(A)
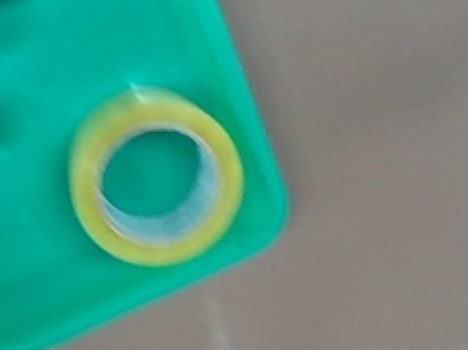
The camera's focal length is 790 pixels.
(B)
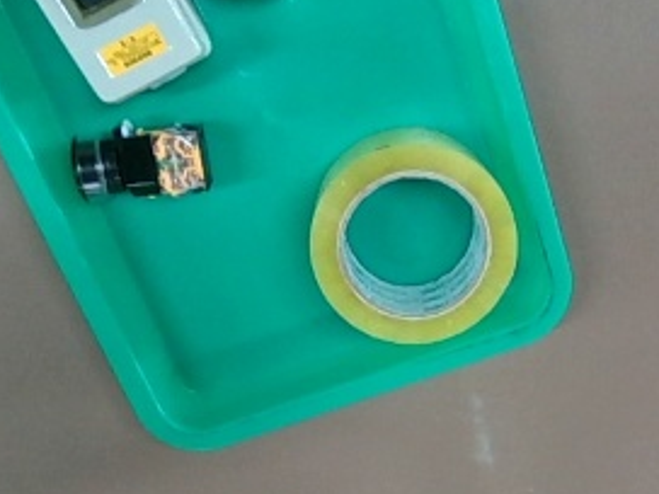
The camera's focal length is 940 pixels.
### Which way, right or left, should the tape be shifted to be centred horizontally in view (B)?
left

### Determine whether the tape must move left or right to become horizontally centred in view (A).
right

